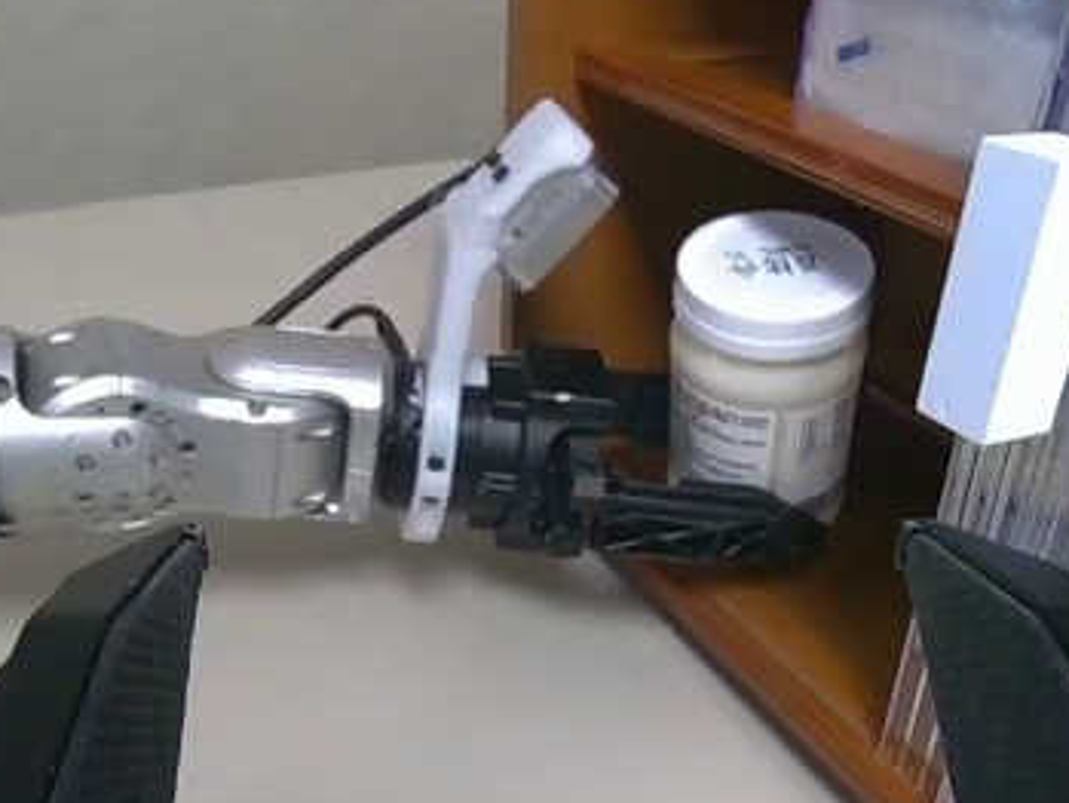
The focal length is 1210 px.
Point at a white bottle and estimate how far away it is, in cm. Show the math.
Pixel: (773, 283)
Opposite edges: (750, 483), (782, 212)
Size in pixels = √((782 − 750)² + (483 − 212)²) = 273 px
True size ≈ 8.2 cm
Distance = focal length × true size ÷ size in pixels = 1210 × 8.2 ÷ 273 = 36.3 cm
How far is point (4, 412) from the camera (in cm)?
31.7
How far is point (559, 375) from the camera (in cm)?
36.0
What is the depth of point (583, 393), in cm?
35.5
